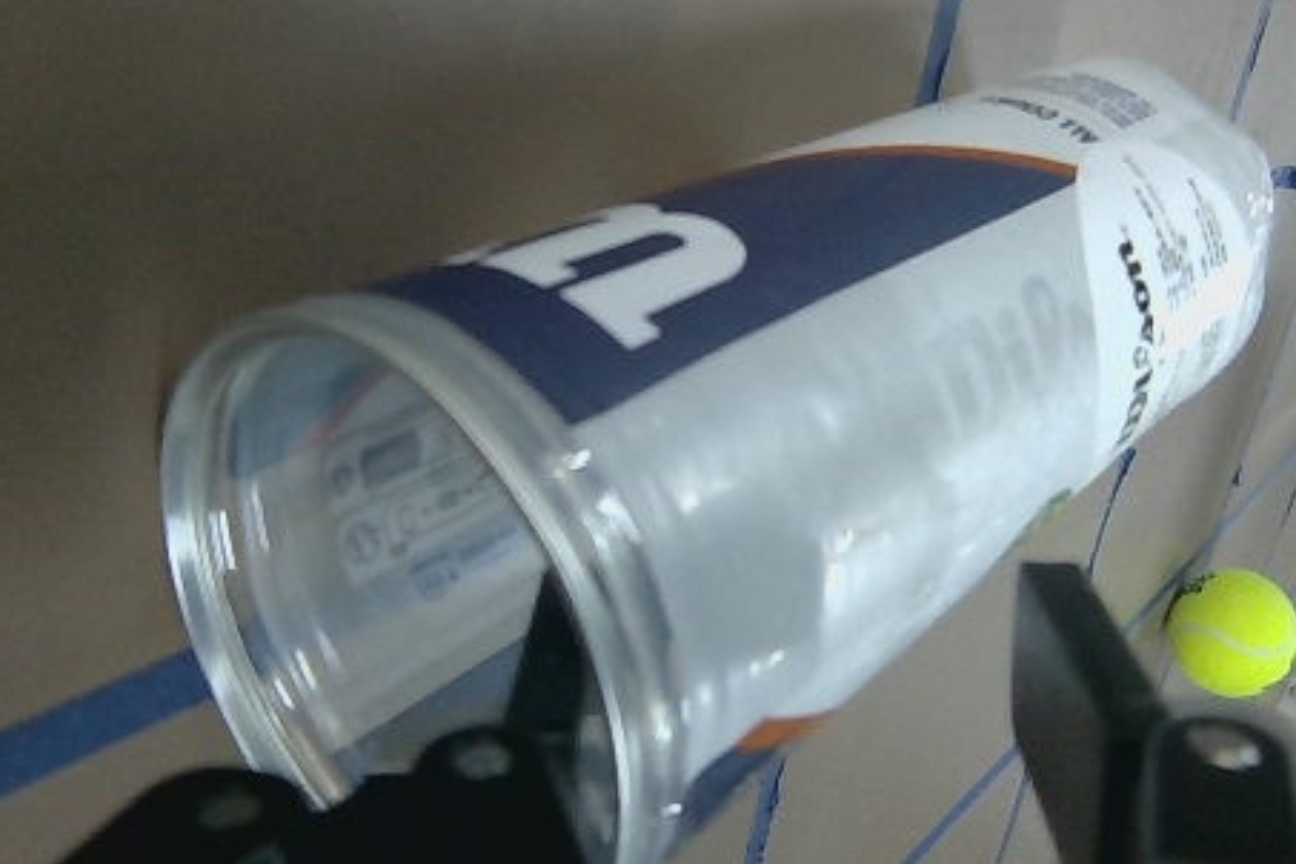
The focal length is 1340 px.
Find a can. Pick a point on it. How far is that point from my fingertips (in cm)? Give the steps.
Where the fingertips would meet: pixel (820, 620), depth ~ 15.9 cm
Can: pixel (622, 484), depth ~ 12.9 cm
Forward = object depth - fingertip depth = 12.9 - 15.9 = -3.0 cm
Right of the fingertips ~ -2.1 cm
Down from the fingertips ~ -2.0 cm
Distance = sqrt(forward**2 + right**2 + down**2) = sqrt((-3.0)**2 + (-2.1)**2 + (-2.0)**2) = 4.2 cm
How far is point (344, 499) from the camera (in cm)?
17.0
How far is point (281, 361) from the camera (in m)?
0.150
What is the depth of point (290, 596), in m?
0.167
